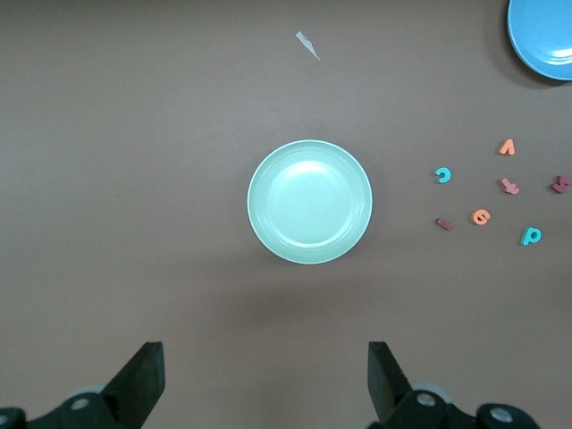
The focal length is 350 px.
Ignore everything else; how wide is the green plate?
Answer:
I'd say 19.6 centimetres.
